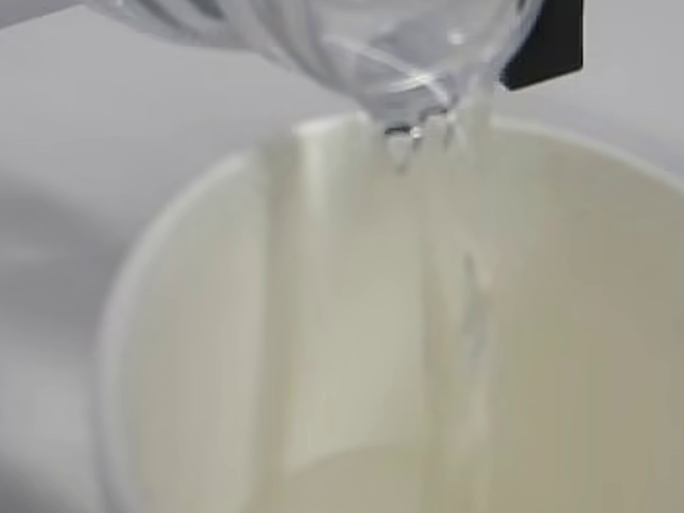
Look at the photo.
| camera proximity the spot at <4, 478> vs the spot at <255, 61> | spot at <4, 478> |
| camera proximity the spot at <603, 2> vs the spot at <96, 154> | spot at <96, 154> |
| camera proximity the spot at <34, 22> vs the spot at <642, 32> | spot at <34, 22> |
| distance from the spot at <96, 154> to the spot at <12, 393> (cm) | 13 |
| distance camera to the spot at <12, 393> (cm) | 25 |
